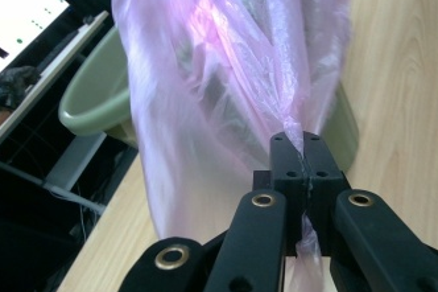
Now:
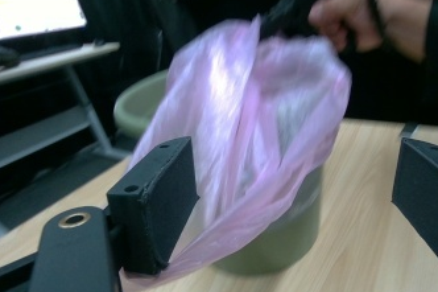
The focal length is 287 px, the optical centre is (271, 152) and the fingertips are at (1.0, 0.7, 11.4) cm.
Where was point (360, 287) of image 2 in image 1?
[424, 186]
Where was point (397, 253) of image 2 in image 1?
out of view
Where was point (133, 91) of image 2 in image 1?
[77, 78]
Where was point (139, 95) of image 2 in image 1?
[87, 77]
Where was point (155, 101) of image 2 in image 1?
[117, 66]
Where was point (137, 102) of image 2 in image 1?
[89, 88]
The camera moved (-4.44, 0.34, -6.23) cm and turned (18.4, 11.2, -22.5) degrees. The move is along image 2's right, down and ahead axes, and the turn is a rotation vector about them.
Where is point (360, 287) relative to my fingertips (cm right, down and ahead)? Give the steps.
In image 1: (424, 186)
Lens distortion: small
Corrected for the turn = (424, 186) rotated by (-18.4, -11.2, 22.5) degrees = (329, 328)
Shift in y = 328 - 287 = 41 px
Pixels from centre = 328 - 152 = 176 px
Depth = (focal length × move down - pixels from centre × move ahead) / shift = (287 × 0.34 - 176 × (-6.23)) / 41 = (97.58 - (-1096.48)) / 41 = 1194.06 / 41 = 29.1 cm
Right of the camera ≈ 9.1 cm
Down from the camera ≈ 13.8 cm
From the fingertips = (right, down, depth) - fingertips = (9.1, 13.8, 29.1) - (1.0, 0.7, 11.4) = (8.1, 13.1, 17.7) cm
Between the fingers? no
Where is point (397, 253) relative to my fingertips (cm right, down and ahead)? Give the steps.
In image 1: out of view, so can't triangulate
Depth ≈ 32.2 cm
Right of the camera = (x - centre x) × depth / focal length = (397 - 271) × 32.2 / 287 = 14.1 cm
Down from the camera = (y - centre y) × depth / focal length = (253 - 152) × 32.2 / 287 = 11.3 cm
From the fingertips = (right, down, depth) - fingertips = (14.1, 11.3, 32.2) - (1.0, 0.7, 11.4) = (13.1, 10.6, 20.8) cm
Between the fingers? no
